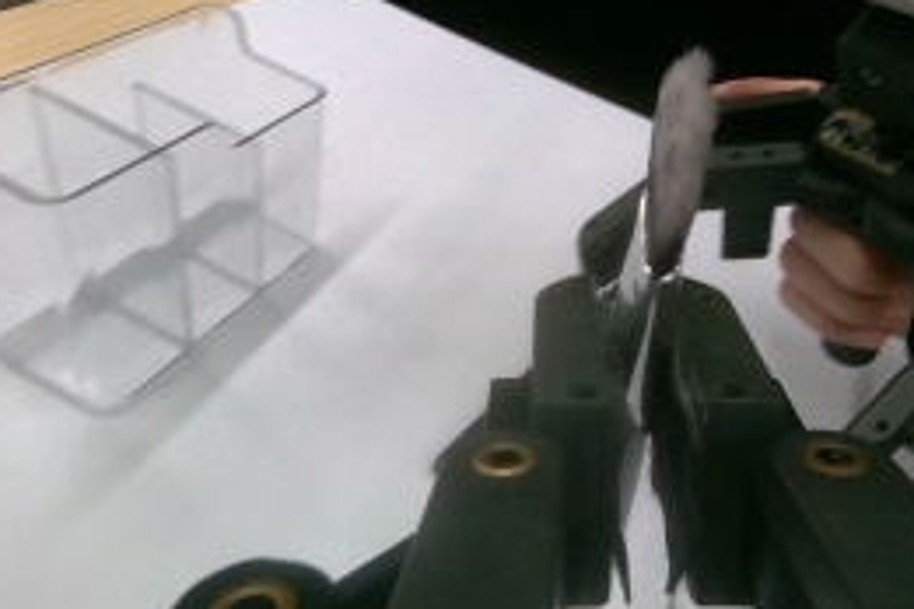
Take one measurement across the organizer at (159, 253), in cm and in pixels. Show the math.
True size ≈ 11.2 cm
Opposite edges: (85, 51), (207, 333)
Size in the image = √((207 − 85)² + (333 − 51)²) = 307 px
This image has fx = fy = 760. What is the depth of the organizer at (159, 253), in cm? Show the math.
Distance from the camera = focal length × true size ÷ size in the image = 760 × 11.2 ÷ 307 = 27.7 cm
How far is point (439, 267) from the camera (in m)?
0.38
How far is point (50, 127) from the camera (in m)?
0.25
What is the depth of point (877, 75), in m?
0.23
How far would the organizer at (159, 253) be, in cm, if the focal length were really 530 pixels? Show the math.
Distance from the camera = focal length × true size ÷ size in the image = 530 × 11.2 ÷ 307 = 19.3 cm
